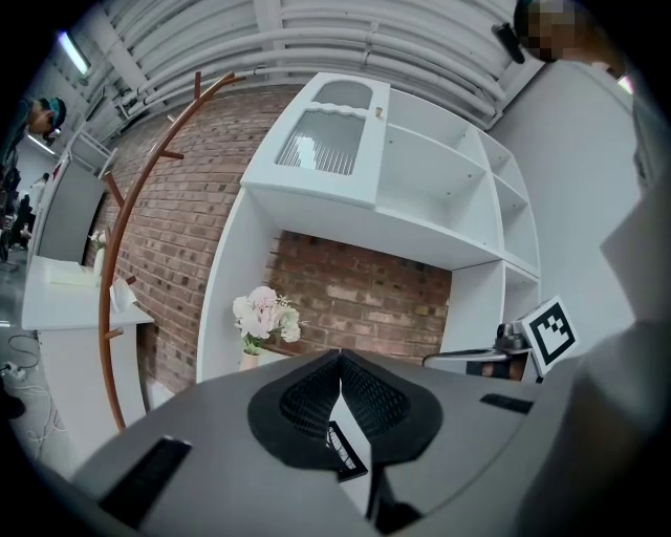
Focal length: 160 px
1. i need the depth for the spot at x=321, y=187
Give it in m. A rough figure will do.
About 0.29m.
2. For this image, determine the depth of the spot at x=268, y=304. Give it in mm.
About 305mm.
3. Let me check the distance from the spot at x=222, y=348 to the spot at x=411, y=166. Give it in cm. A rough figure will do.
About 79cm.
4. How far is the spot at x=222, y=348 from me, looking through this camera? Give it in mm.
About 322mm.
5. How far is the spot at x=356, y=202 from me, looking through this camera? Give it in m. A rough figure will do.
About 0.30m.
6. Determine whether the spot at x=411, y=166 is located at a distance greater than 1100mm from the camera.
No.
